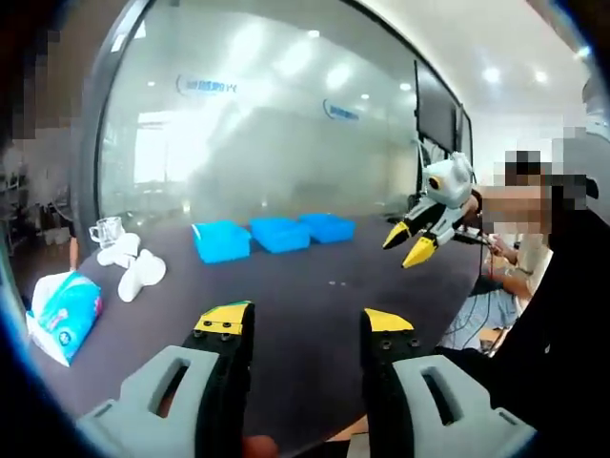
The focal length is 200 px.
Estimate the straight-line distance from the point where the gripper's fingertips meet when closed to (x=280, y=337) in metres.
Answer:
0.14

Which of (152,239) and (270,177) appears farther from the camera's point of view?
(270,177)

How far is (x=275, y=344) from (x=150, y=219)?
0.64 meters

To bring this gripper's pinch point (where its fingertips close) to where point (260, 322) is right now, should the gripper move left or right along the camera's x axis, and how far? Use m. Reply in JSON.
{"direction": "left", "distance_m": 0.065}

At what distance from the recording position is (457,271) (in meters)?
0.40

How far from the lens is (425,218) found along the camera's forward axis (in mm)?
328

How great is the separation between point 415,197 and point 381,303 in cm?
70.9

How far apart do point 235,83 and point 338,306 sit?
0.79 meters

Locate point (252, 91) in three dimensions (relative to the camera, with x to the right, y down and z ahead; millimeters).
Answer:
(-225, -509, 637)

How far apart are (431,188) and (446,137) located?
0.87 m

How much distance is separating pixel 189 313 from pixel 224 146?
0.59 m

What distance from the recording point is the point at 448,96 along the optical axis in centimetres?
82.9

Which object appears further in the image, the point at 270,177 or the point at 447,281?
the point at 270,177

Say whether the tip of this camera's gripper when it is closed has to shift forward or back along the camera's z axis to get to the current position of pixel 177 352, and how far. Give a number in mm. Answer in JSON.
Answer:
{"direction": "back", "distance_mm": 70}

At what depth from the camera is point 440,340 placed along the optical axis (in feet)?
0.64

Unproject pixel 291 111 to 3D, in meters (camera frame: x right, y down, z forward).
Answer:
(-0.080, -0.462, 0.743)

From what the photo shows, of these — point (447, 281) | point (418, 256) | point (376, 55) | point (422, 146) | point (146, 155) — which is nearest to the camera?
point (418, 256)

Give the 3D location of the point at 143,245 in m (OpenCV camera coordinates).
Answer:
(-0.525, 0.070, 0.473)

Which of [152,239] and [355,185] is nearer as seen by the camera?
[152,239]

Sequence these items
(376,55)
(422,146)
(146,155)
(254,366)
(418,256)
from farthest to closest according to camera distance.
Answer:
(376,55)
(422,146)
(146,155)
(418,256)
(254,366)

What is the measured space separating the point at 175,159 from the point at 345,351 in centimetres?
71.4

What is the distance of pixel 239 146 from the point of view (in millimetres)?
672

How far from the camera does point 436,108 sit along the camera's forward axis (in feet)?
2.45

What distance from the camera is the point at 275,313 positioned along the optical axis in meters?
0.27

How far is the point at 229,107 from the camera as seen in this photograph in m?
0.61

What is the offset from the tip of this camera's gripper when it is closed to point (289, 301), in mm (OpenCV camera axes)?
(-31, 73, 177)

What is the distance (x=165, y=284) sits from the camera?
0.971 ft
